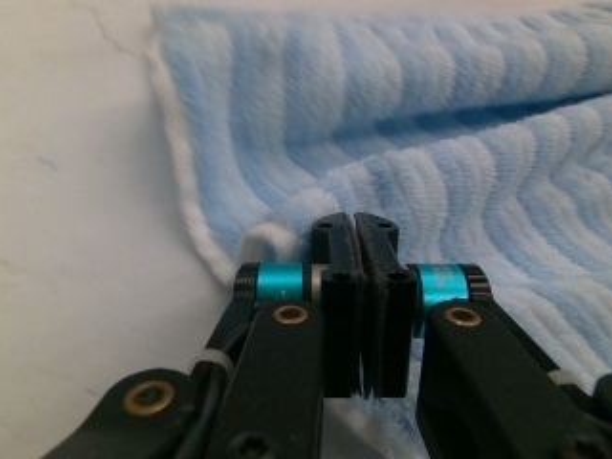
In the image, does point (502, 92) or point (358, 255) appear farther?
point (502, 92)

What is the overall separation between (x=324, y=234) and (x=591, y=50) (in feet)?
0.526

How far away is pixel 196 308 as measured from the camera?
10.8cm

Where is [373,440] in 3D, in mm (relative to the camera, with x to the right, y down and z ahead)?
(13, 41, 81)

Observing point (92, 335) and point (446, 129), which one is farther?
point (446, 129)

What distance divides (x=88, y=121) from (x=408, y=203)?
108 millimetres

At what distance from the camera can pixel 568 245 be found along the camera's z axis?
0.132m

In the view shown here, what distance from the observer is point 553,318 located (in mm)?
102

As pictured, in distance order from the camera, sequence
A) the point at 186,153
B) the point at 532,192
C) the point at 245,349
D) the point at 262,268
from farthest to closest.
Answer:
the point at 532,192, the point at 186,153, the point at 262,268, the point at 245,349

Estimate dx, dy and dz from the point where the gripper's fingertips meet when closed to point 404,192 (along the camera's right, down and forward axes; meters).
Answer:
(0.017, -0.017, 0.005)

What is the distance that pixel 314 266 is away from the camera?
0.085 m

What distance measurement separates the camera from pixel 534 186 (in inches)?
5.69

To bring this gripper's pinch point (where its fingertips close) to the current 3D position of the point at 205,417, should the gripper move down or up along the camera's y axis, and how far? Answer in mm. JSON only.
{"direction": "down", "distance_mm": 20}

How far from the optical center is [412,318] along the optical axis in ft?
0.250

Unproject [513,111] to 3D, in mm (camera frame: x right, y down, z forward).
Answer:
(85, -48, 168)

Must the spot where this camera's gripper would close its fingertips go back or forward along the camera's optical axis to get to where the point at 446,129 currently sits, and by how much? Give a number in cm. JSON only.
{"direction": "forward", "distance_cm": 4.8}

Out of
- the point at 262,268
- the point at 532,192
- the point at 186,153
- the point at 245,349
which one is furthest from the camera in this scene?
the point at 532,192

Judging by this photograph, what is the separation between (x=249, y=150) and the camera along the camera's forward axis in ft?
0.408

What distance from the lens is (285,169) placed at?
0.127 metres

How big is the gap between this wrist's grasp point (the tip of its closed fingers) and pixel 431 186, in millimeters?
32

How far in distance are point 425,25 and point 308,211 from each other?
110 millimetres

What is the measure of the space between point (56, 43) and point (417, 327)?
0.556ft

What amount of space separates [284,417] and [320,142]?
100 mm

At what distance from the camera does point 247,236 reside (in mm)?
97

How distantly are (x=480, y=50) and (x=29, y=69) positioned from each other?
169 mm

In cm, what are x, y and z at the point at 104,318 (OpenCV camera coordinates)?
(-5.0, 2.2, 10.2)

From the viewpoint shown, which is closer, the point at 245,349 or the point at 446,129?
the point at 245,349
